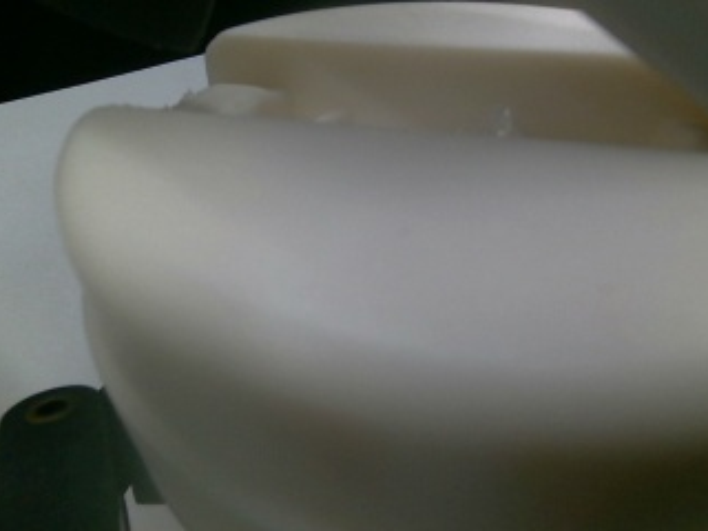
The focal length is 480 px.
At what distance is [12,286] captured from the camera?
208mm

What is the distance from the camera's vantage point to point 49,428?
0.057 metres

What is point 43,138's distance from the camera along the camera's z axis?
0.316 m

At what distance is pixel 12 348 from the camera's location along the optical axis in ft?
0.594

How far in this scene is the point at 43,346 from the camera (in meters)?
0.182

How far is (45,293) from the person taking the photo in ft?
0.670

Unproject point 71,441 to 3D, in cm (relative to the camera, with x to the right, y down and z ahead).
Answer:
(-3.1, 2.0, 5.5)

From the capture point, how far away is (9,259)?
0.221 metres

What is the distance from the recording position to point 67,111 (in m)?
0.349

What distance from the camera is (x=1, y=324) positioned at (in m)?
0.191
